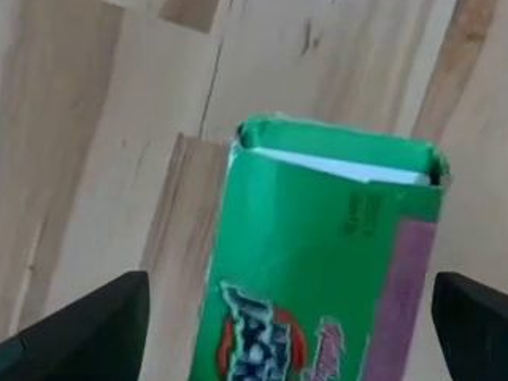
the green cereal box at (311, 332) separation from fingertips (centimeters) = 3
